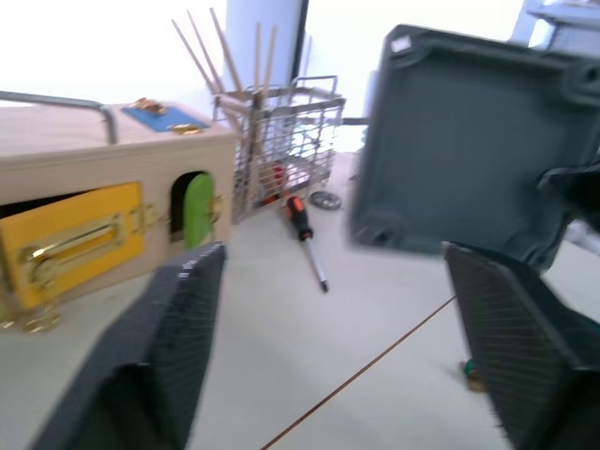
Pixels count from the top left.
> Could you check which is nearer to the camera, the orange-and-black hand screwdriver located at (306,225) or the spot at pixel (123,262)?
the spot at pixel (123,262)
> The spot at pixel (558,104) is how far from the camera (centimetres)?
12.2 centimetres
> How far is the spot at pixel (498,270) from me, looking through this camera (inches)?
3.1 inches
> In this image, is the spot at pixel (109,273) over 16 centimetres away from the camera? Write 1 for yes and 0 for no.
1
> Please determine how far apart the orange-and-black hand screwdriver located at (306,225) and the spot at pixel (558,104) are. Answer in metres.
0.343 metres
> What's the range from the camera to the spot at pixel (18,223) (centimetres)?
23.9 centimetres
